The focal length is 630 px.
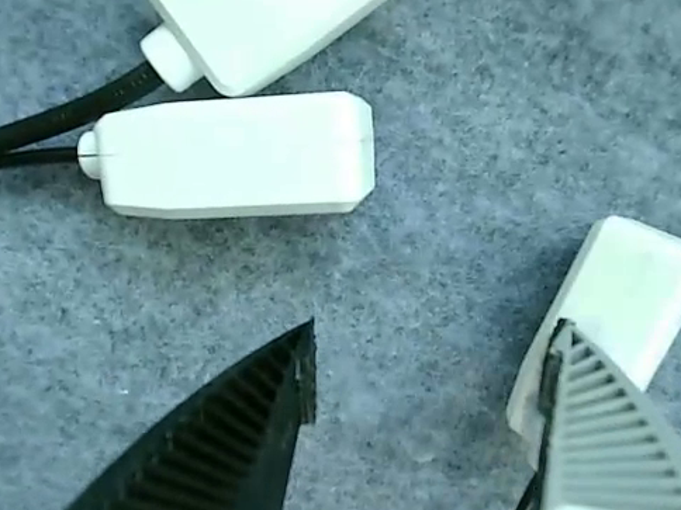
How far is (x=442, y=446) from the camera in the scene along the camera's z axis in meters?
0.156

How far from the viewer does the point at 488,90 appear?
0.135 metres

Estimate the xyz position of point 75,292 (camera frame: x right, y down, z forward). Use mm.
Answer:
(-62, 9, 150)

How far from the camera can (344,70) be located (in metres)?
0.135

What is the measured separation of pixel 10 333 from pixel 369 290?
8.5 cm

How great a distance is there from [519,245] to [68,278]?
104 mm

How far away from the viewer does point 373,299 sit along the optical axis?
147 millimetres

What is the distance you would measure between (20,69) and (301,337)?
0.274 feet

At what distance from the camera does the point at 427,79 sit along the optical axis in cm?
13.5

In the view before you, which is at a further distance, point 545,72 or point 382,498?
point 382,498

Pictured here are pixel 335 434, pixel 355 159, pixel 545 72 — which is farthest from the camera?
pixel 335 434

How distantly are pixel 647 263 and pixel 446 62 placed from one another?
58 millimetres

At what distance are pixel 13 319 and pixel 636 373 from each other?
13.9cm

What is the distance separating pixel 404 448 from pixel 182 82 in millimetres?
100

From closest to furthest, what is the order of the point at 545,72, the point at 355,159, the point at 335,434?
the point at 355,159
the point at 545,72
the point at 335,434

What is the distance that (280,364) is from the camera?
114 mm

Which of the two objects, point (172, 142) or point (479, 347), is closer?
point (172, 142)

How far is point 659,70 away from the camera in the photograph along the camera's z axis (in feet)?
0.437

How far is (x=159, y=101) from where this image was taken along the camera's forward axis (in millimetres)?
137

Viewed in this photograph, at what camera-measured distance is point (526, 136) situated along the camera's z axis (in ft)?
0.451

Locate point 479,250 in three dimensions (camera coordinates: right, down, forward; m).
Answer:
(0.032, -0.001, 0.144)

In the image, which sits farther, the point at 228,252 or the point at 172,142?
the point at 228,252

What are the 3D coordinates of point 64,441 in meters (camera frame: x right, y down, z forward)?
(-0.069, 0.046, 0.160)
